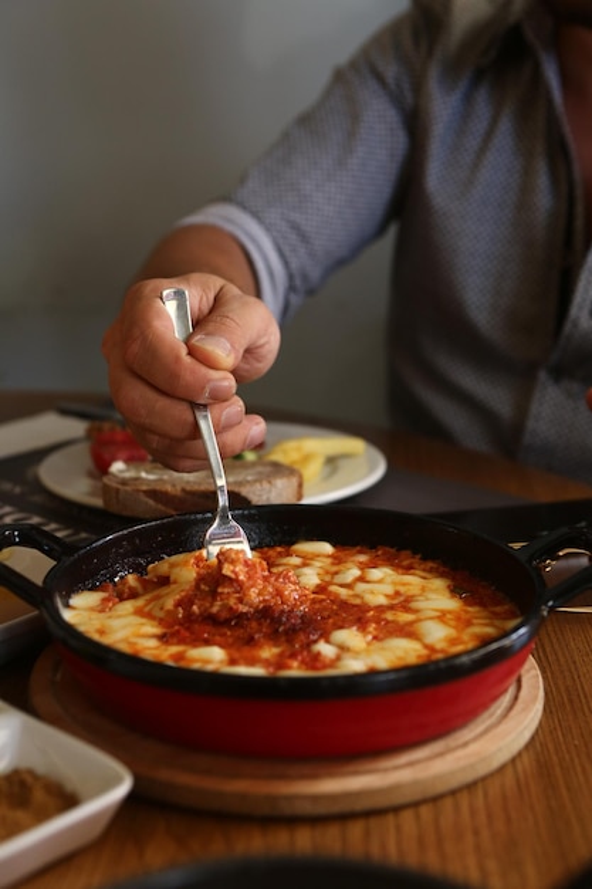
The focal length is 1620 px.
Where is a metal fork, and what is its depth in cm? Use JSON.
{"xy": [206, 429], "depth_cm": 74.6}
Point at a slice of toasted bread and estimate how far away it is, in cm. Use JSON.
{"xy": [195, 487], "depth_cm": 85.0}
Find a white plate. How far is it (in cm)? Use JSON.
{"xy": [330, 487], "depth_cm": 90.4}
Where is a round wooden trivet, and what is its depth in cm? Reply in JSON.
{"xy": [294, 774], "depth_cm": 59.5}
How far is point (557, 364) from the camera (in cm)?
109.7
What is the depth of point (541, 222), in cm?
109.8
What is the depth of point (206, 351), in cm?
73.9
